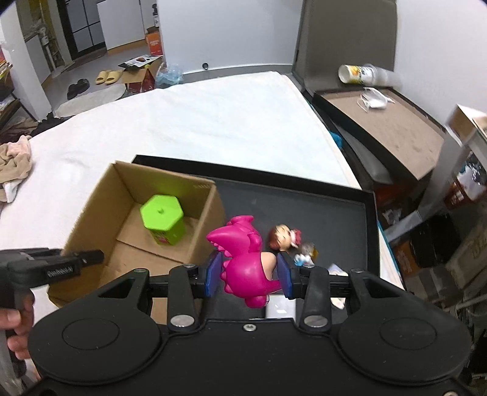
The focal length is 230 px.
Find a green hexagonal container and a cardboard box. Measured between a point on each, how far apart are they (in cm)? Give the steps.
Green hexagonal container: at (161, 213), depth ≈ 27.0 cm
Cardboard box: at (109, 224), depth ≈ 26.6 cm
Offset in the image plane ≈ 8.3 cm
Depth offset = 27.0 - 26.6 = 0.4 cm
Total distance = √(offset in the image plane² + depth offset²) = √(8.3² + 0.4²) = 8.3 cm
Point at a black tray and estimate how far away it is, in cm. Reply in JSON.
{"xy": [337, 217], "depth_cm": 33.7}
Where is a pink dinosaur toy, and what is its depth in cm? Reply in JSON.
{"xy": [246, 275], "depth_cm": 12.4}
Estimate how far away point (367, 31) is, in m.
0.540
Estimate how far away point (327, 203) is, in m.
0.350
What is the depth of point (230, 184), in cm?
36.5
